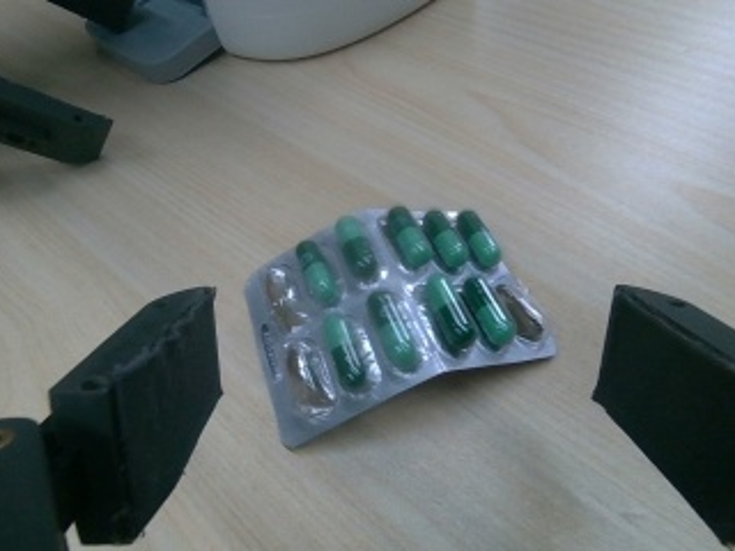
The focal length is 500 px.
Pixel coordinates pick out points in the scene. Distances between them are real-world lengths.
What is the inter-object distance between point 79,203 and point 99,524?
149 mm

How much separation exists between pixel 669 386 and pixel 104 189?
18.6cm

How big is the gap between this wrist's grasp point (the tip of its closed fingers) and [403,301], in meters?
0.015

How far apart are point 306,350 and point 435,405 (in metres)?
0.037

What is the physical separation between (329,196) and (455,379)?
0.080 m

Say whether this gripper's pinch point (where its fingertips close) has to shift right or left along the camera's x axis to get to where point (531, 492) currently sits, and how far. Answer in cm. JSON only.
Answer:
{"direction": "right", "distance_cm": 3.1}

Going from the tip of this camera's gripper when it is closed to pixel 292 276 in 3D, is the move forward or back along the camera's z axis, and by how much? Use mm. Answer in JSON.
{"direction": "forward", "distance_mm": 31}

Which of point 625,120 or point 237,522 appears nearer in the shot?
point 237,522

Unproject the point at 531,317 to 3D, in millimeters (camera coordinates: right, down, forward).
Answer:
(46, 12, 140)

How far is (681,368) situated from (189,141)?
0.183 meters

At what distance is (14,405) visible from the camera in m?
0.135

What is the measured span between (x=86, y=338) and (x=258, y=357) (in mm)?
53

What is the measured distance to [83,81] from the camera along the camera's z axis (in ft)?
0.735

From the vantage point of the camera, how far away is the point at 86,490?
2.43 inches

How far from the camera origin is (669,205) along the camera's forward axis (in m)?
0.168

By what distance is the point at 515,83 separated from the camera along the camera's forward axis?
0.685 ft

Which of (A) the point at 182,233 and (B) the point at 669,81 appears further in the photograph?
(B) the point at 669,81

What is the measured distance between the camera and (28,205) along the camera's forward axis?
7.10 inches

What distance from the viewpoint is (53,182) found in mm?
187

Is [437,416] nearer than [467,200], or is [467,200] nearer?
[437,416]

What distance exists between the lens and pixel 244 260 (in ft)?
0.532

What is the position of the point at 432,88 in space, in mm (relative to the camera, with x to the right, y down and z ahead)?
(28, -79, 211)

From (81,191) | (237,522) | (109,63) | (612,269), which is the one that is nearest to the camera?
(237,522)

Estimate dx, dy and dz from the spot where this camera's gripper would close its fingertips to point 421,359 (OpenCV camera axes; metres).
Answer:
(0.005, 0.014, 0.007)

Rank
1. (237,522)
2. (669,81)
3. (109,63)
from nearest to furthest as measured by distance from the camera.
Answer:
1. (237,522)
2. (669,81)
3. (109,63)

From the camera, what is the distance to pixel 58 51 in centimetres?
23.9

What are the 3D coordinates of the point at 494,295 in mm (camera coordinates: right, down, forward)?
(34, 5, 134)
